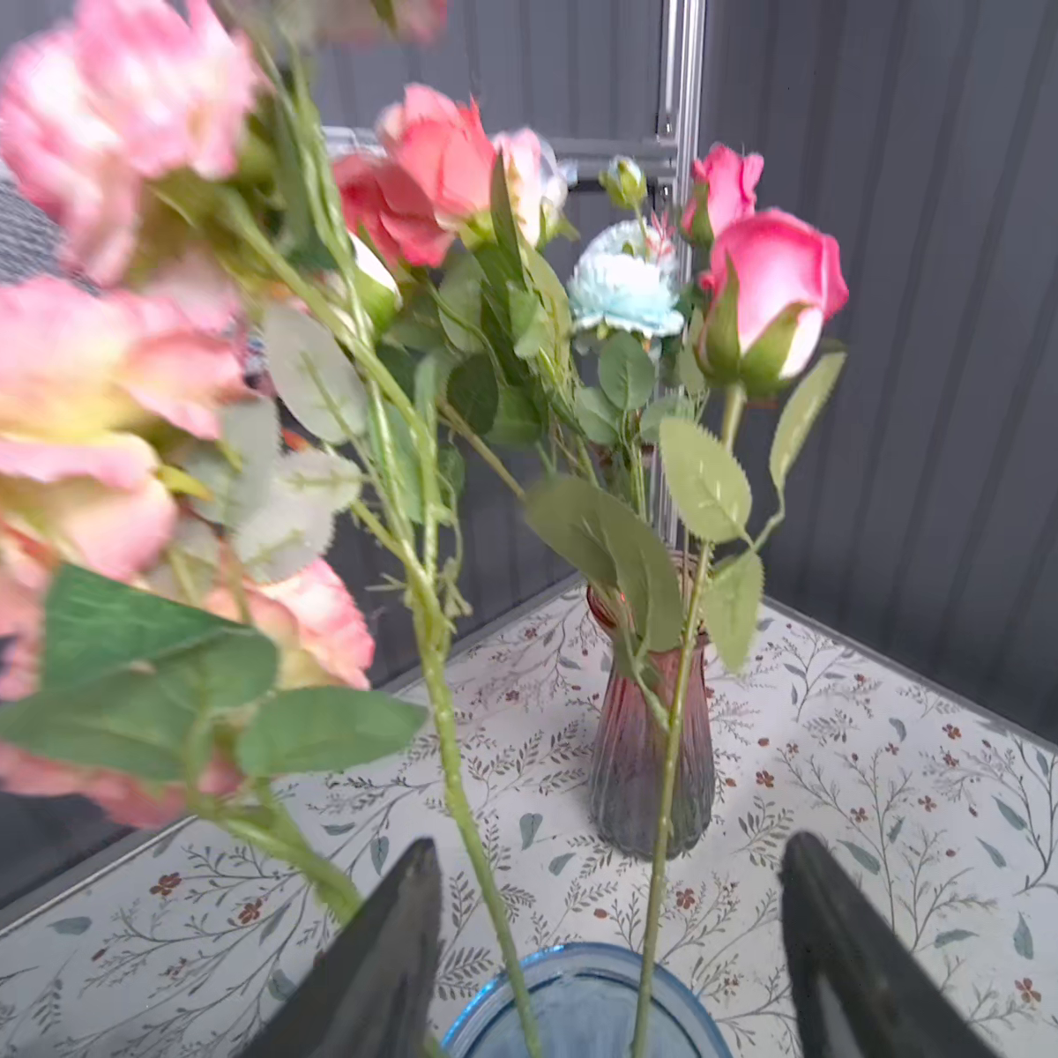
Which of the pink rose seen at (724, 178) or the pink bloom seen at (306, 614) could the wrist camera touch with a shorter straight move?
The pink bloom
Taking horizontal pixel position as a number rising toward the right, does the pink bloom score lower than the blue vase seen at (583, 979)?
Yes
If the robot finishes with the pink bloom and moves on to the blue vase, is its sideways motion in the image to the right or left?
Right
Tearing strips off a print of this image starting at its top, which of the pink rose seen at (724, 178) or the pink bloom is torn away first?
The pink rose
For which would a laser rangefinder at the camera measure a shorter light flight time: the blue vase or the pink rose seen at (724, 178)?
The blue vase
